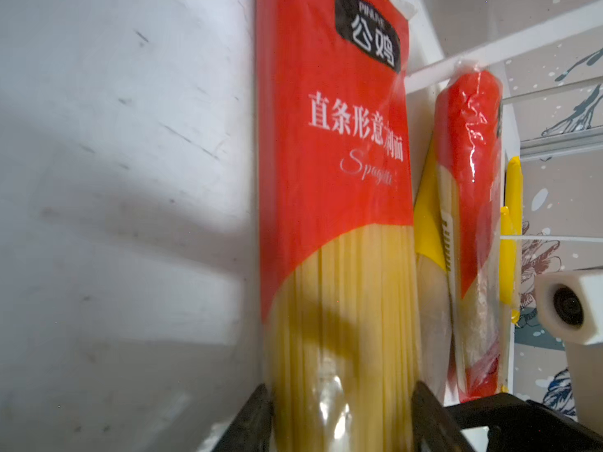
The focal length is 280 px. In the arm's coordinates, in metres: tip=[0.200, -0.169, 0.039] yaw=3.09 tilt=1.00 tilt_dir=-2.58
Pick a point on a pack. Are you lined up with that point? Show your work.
Pack: at (332, 166)
Spot straight below the gripper: (338, 396)
Error right in the picture ≈ -0.001 m
Error up in the picture ≈ 0.073 m
Picture right, in the arm's axes = (cos(yaw), sin(yaw)) = (cos(3.09), sin(3.09)) = (-0.999, 0.052)
Picture up, in the arm's axes = (-sin(yaw), cos(yaw)) = (-0.052, -0.999)
Move = error right · picture right + error up · picture up = -0.001 · (-0.999, 0.052) + 0.073 · (-0.052, -0.999) = (-0.003, -0.073) m
Goal = tip + move = (0.200, -0.169) + (-0.003, -0.073) = (0.197, -0.242) m
Length of the move = √((-0.003)² + (-0.073)²) = 0.073 m
Lined up (within 0.02 m)? 0.073 ≥ 0.02, so no
